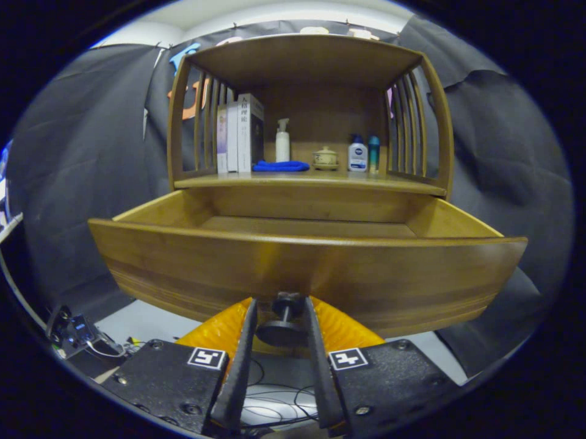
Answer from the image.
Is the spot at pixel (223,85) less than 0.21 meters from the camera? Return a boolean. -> false
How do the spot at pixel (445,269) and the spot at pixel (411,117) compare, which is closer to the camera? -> the spot at pixel (445,269)
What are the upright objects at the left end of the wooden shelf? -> Books
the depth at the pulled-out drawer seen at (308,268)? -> approx. 0.124 meters
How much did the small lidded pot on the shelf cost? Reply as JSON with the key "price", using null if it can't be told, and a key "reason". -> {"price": null, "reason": "The photo doesn't show what the pot cost."}
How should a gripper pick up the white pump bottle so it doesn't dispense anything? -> Grip the bottle's body and keep it upright, without pressing the pump.
